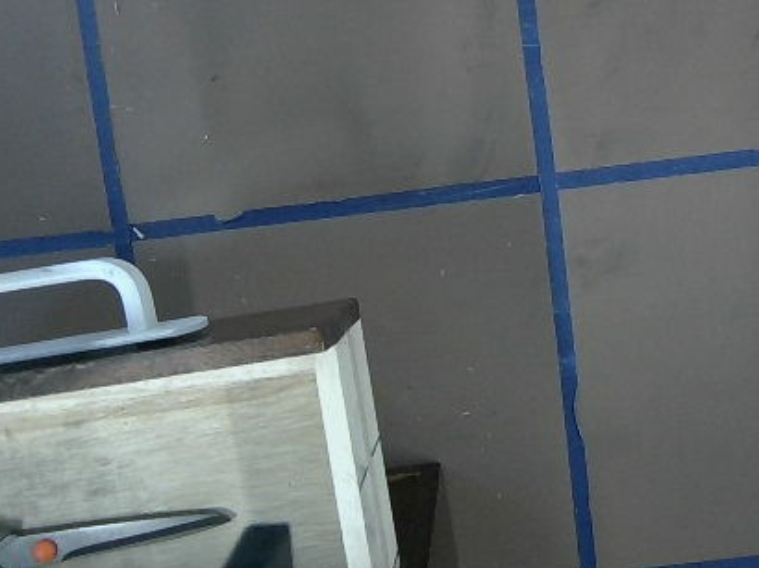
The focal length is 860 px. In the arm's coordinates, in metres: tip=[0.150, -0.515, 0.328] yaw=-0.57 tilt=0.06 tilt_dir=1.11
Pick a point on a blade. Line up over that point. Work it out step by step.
Blade: at (26, 550)
Spot straight below the gripper: (515, 297)
Gap right in the image ≈ -0.214 m
Gap up in the image ≈ -0.089 m
Image right, in the arm's axes = (cos(yaw), sin(yaw)) = (cos(-0.57), sin(-0.57)) = (0.842, -0.540)
Image up, in the arm's axes = (-sin(yaw), cos(yaw)) = (0.540, 0.842)
Move = gap right × image right + gap up × image up = -0.214 × (0.842, -0.540) + (-0.089) × (0.540, 0.842) = (-0.228, 0.041) m
New position = tip + move = (0.150, -0.515) + (-0.228, 0.041) = (-0.078, -0.474) m
Distance to move = √((-0.228)² + 0.041²) = 0.232 m
Lined up before the move (within 0.02 m)? 0.232 ≥ 0.02, so no
